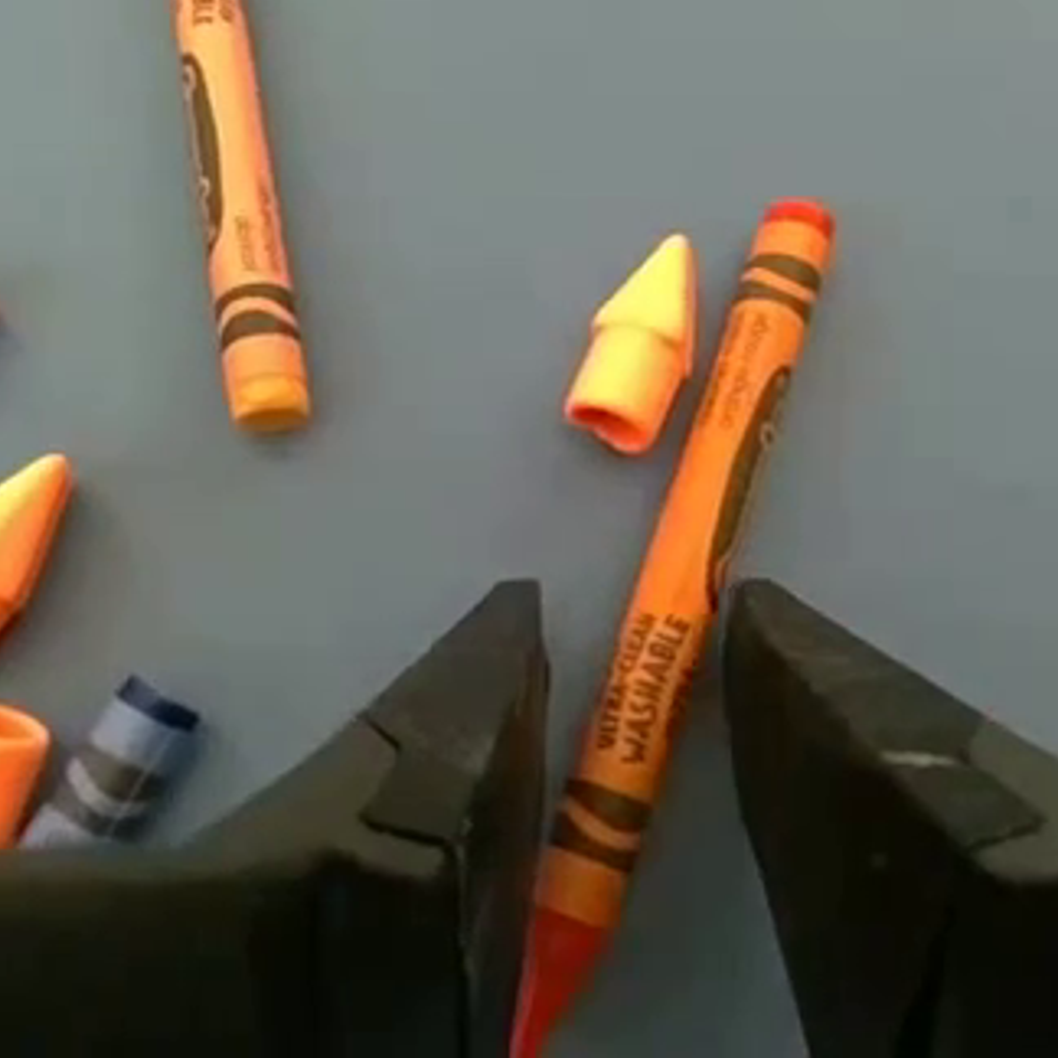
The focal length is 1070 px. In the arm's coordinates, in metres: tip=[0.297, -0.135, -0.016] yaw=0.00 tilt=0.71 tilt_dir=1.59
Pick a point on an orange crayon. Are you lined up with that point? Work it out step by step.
Orange crayon: at (674, 553)
Spot straight below the gripper: (632, 647)
Offset right in the picture ≈ 0.004 m
Offset up in the picture ≈ 0.009 m
Picture right, in the arm's axes = (cos(yaw), sin(yaw)) = (cos(0.00), sin(0.00)) = (1.000, 0.000)
Picture up, in the arm's axes = (-sin(yaw), cos(yaw)) = (0.000, 1.000)
Move = offset right × picture right + offset up × picture up = 0.004 × (1.000, 0.000) + 0.009 × (0.000, 1.000) = (0.004, 0.009) m
Target = tip + move = (0.297, -0.135) + (0.004, 0.009) = (0.301, -0.126) m
Length of the move = √(0.004² + 0.009²) = 0.010 m
Lined up (within 0.02 m)? 0.010 < 0.02, so yes
